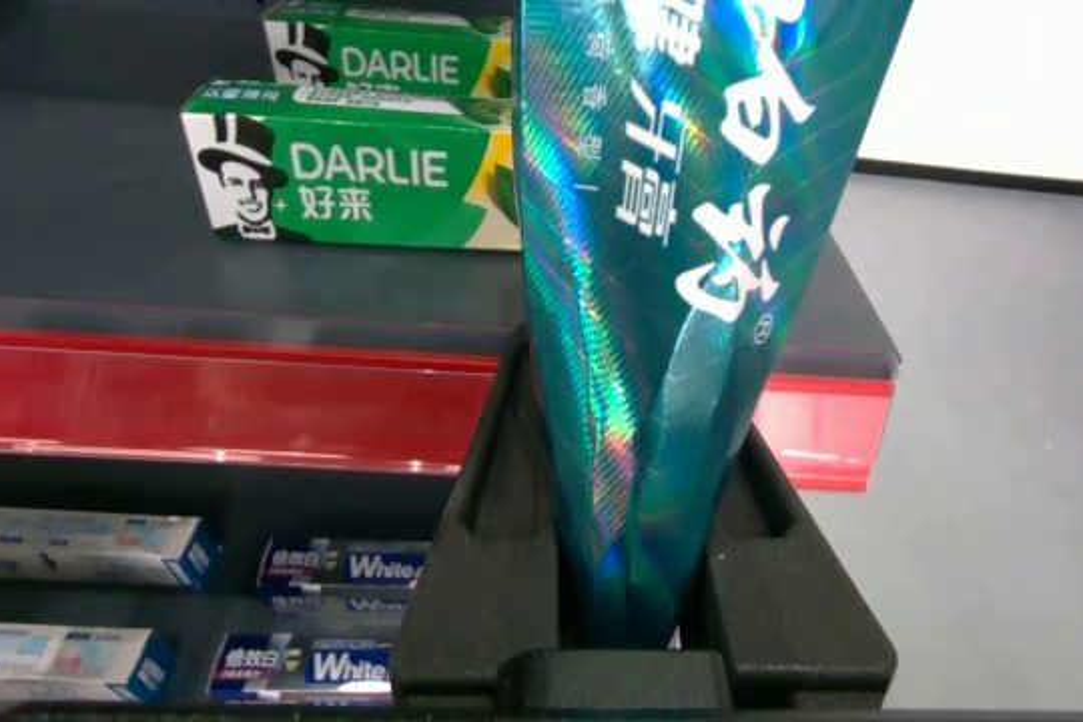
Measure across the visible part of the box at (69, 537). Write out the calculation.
Real size ≈ 5.9 cm
Edge pixels: (68, 580), (71, 512)
Apparent size = √((71 - 68)² + (580 - 512)²) = 68 px
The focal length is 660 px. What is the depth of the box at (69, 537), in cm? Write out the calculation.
Distance from the camera = focal length × real size / apparent size = 660 × 5.9 / 68 = 57.3 cm
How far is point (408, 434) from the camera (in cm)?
22.1
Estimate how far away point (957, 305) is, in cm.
178.6
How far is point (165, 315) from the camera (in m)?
0.216
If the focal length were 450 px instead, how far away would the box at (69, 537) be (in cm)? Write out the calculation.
Distance from the camera = focal length × real size / apparent size = 450 × 5.9 / 68 = 39.0 cm
